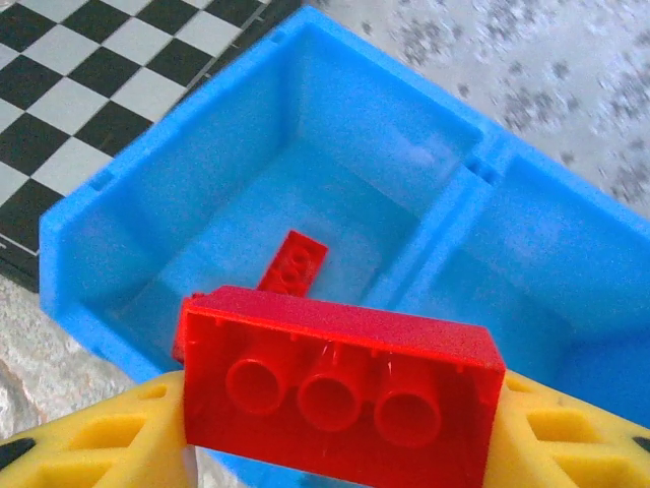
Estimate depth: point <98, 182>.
Around 7.5 inches.

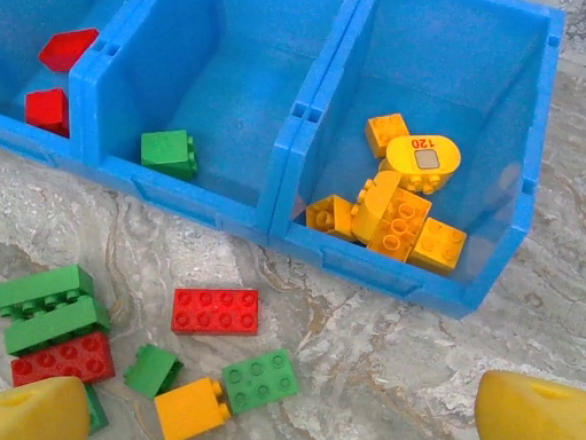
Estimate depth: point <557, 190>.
Around 16.3 inches.

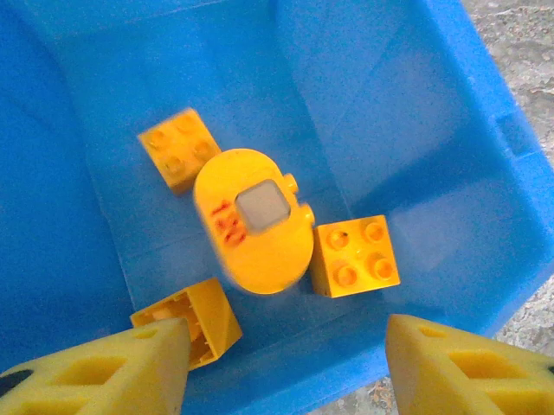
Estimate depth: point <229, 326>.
Around 6.3 inches.

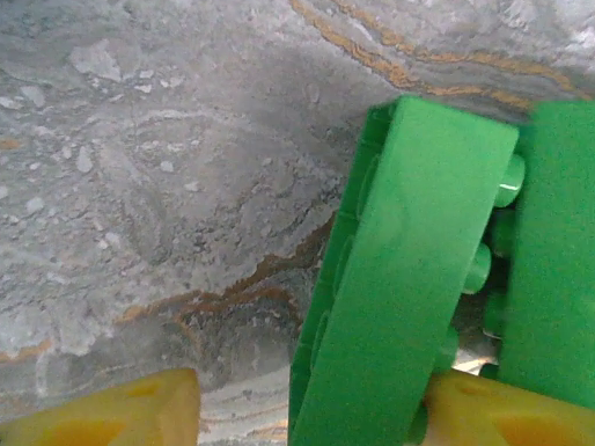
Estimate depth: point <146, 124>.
Around 3.9 inches.

